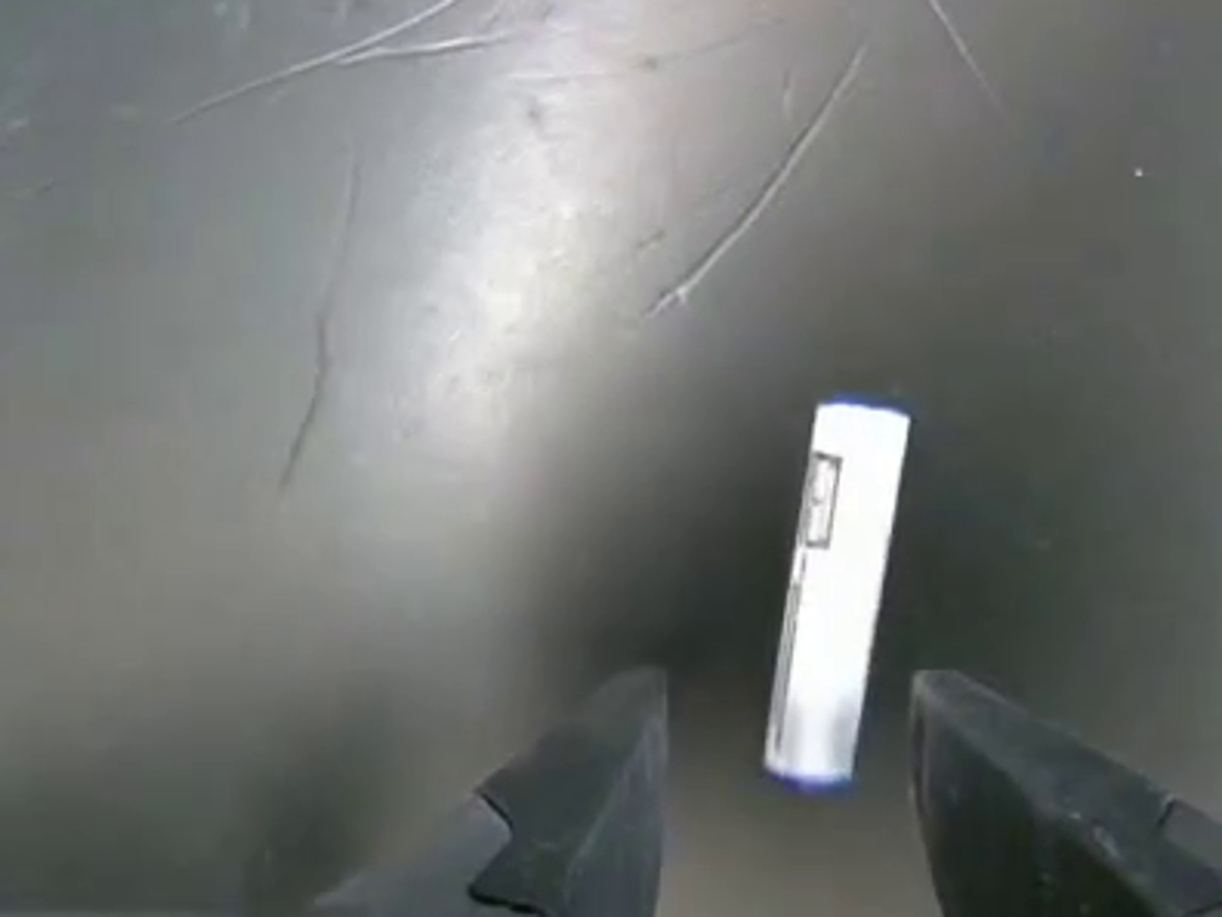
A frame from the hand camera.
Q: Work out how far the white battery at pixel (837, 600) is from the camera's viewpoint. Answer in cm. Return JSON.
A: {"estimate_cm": 12.4}
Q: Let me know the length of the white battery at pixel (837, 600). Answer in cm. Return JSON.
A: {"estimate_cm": 4.8}
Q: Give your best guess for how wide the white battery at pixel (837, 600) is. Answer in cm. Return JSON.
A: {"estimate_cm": 1.1}
